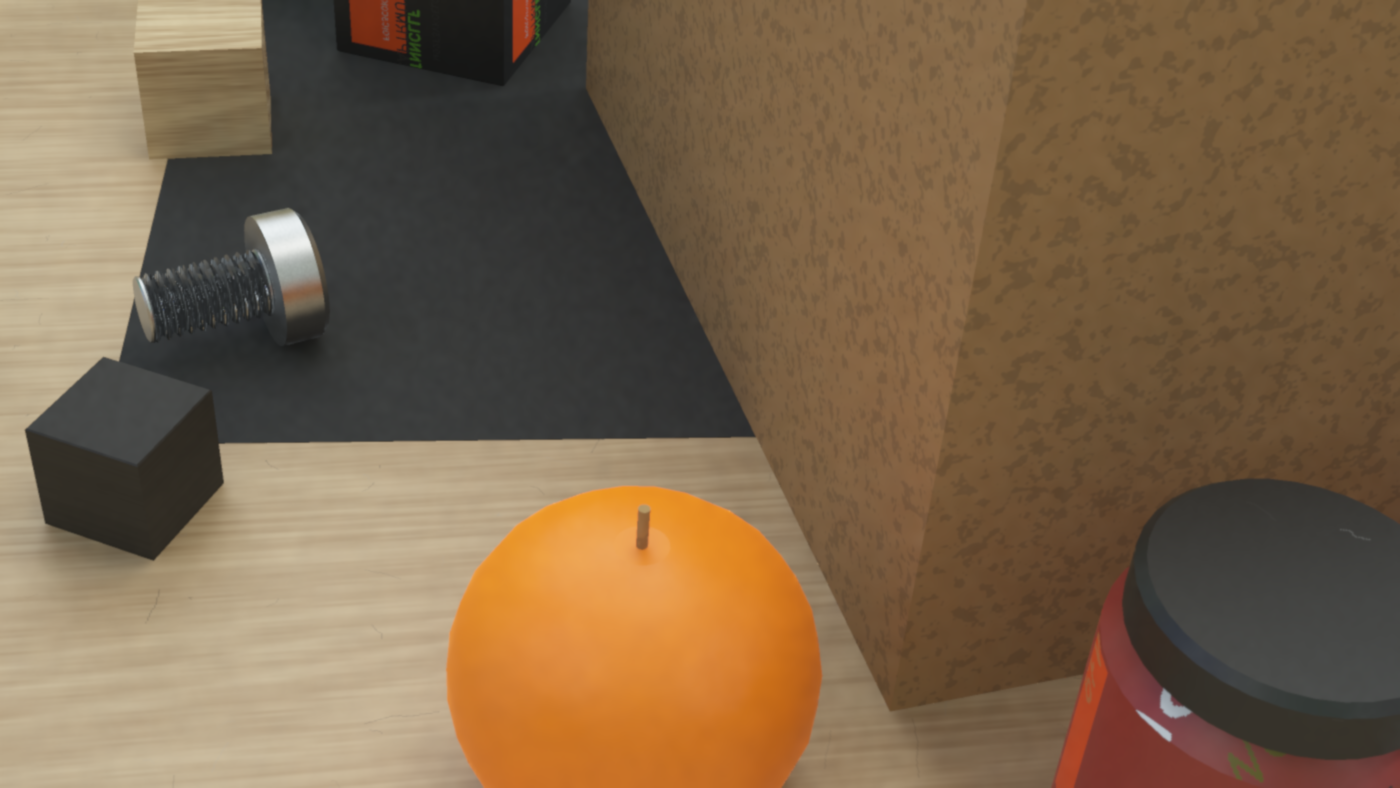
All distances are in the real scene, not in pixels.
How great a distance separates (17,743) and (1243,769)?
26.7 cm

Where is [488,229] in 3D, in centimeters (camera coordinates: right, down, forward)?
(-6.7, -5.2, 58.9)

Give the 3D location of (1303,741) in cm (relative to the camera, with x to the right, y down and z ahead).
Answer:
(10.6, 6.1, 32.5)

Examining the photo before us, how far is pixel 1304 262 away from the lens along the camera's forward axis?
1.268ft

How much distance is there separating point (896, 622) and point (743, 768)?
0.243 ft

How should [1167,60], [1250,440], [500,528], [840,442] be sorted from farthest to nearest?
1. [500,528]
2. [840,442]
3. [1250,440]
4. [1167,60]

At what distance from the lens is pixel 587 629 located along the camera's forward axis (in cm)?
36.3

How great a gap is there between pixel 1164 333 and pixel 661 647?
4.92 inches

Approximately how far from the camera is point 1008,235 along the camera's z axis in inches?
14.08

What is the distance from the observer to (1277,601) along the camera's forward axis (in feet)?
1.112

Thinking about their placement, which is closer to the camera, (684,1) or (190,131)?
(684,1)

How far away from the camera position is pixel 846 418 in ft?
1.456

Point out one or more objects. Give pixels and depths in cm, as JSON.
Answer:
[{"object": "cube", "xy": [203, 78], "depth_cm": 59.3}, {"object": "bolt", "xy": [244, 286], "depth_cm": 51.8}]

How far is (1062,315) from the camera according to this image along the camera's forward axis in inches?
14.79

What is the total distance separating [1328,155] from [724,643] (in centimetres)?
15.5

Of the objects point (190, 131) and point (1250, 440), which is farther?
point (190, 131)

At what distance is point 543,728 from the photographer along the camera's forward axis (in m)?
0.362

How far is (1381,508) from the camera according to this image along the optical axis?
1.472ft
